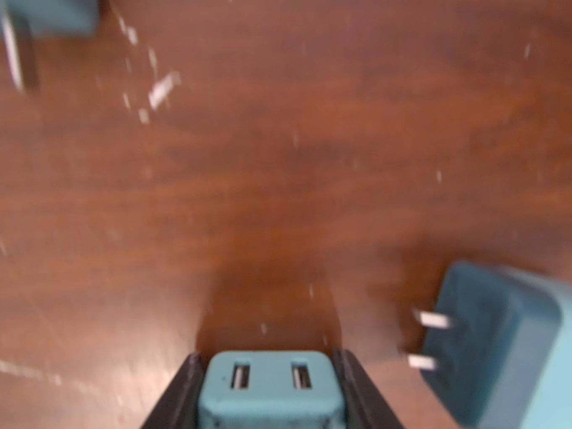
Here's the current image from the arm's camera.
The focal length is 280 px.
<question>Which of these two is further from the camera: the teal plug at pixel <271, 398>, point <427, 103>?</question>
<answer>Probably point <427, 103>.</answer>
